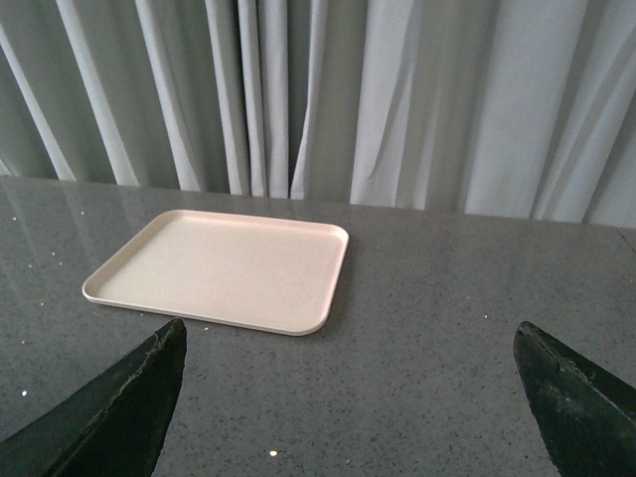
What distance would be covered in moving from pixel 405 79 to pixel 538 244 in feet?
1.00

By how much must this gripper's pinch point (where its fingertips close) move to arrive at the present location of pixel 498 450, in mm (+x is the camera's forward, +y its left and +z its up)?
(217, -138, -145)

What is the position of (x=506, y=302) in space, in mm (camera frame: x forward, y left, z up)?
(468, -223, -71)

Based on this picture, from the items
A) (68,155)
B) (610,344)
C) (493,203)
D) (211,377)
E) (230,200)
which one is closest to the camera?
(211,377)

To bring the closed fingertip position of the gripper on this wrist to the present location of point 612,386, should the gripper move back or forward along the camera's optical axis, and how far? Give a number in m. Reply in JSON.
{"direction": "back", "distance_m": 0.026}

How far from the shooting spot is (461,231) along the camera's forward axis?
2.006 ft

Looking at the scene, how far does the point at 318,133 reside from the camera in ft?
2.11

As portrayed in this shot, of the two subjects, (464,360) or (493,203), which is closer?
(464,360)

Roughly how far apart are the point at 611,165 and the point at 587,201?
5.8 cm

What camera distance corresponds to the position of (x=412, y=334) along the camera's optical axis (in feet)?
1.40

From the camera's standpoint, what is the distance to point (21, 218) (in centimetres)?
65.0

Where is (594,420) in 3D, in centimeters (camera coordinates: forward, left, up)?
(7.4, -5.2, -3.4)

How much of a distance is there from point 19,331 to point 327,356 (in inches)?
13.39

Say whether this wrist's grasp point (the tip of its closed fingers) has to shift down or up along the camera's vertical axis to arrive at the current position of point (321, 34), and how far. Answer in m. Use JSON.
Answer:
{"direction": "up", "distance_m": 0.308}

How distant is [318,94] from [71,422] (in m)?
0.60

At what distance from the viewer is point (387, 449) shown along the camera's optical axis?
1.044 feet

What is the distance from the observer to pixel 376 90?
0.56 m

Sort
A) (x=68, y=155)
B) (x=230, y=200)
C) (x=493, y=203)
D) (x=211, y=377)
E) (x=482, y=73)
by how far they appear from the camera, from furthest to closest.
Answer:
(x=68, y=155) → (x=230, y=200) → (x=493, y=203) → (x=482, y=73) → (x=211, y=377)

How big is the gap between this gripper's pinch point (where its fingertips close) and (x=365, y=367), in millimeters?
308

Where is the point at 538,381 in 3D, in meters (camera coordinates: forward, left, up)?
(0.090, -0.050, -0.032)

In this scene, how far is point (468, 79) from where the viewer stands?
1.825 ft

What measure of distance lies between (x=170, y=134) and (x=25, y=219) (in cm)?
27.4

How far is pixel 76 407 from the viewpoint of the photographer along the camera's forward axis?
67 mm

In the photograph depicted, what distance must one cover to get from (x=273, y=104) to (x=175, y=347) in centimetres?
57.2

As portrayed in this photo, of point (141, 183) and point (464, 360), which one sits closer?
point (464, 360)

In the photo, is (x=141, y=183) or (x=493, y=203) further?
(x=141, y=183)

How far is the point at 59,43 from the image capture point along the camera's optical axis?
0.66 metres
